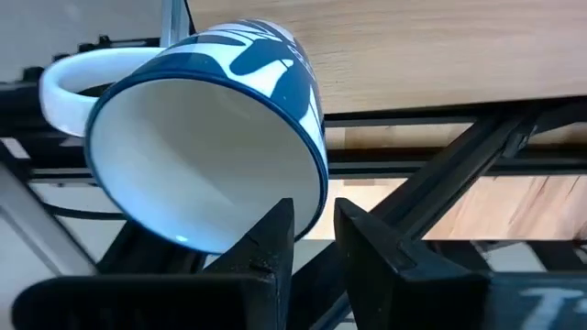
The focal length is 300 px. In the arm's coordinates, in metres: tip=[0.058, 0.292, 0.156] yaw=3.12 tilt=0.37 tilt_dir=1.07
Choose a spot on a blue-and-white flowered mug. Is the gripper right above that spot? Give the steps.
Blue-and-white flowered mug: pixel (203, 191)
Going straight down, the gripper lands at: (339, 79)
Error right in the image ≈ -0.056 m
Error up in the image ≈ -0.013 m
Image right, in the arm's axes = (cos(yaw), sin(yaw)) = (cos(3.12), sin(3.12)) = (-1.000, 0.022)
Image up, in the arm's axes = (-sin(yaw), cos(yaw)) = (-0.022, -1.000)
Move = error right × image right + error up × image up = -0.056 × (-1.000, 0.022) + (-0.013) × (-0.022, -1.000) = (0.056, 0.012) m
Goal = tip + move = (0.058, 0.292) + (0.056, 0.012) = (0.114, 0.304) m
Length of the move = √(0.056² + 0.012²) = 0.057 m
Lined up (within 0.02 m)? 0.057 ≥ 0.02, so no
